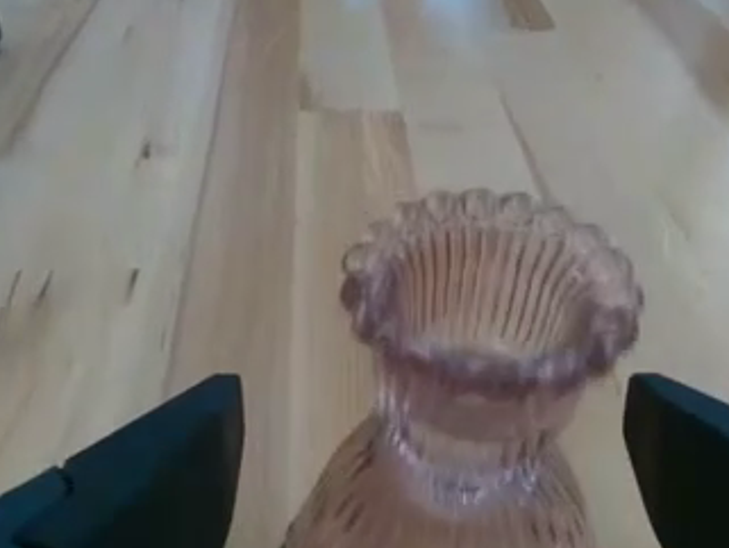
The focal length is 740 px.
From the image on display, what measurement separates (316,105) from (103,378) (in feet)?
0.534

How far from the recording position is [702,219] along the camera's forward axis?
0.258 m

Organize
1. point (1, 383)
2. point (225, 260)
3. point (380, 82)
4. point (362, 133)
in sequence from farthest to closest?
point (380, 82) → point (362, 133) → point (225, 260) → point (1, 383)

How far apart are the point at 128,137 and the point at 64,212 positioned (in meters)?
0.052

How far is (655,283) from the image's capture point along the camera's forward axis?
0.231 meters

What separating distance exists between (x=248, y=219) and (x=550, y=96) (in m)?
0.153

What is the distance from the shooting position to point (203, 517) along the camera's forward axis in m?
0.088

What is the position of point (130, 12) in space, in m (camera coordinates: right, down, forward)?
(-0.126, -0.141, 0.399)

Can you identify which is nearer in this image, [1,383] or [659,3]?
[1,383]

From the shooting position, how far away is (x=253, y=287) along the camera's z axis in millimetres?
231

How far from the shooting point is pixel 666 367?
0.204 metres

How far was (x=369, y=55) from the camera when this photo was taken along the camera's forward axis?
35.7 centimetres

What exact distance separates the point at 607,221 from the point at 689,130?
7.9 centimetres

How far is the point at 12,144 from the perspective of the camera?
29.7 cm

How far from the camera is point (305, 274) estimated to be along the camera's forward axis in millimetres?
236

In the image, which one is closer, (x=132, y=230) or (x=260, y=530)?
(x=260, y=530)

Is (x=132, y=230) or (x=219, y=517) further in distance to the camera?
(x=132, y=230)

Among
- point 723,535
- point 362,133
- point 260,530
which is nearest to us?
point 723,535

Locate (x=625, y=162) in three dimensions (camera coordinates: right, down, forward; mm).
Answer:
(102, -43, 285)

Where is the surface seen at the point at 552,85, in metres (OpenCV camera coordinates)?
(0.086, -0.086, 0.334)

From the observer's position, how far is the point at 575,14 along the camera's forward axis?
15.58 inches

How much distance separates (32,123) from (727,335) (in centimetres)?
27.6

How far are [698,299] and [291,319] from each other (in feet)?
0.411
